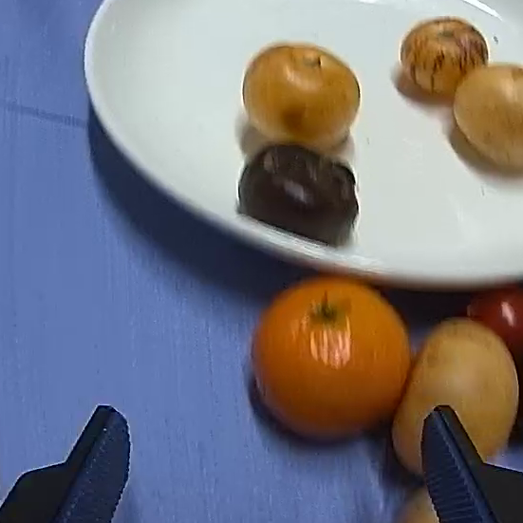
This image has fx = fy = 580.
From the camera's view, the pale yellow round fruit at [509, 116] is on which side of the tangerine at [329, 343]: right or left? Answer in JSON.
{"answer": "right"}
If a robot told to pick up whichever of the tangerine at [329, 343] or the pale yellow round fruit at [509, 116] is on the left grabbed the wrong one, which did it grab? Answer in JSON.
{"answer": "the pale yellow round fruit"}
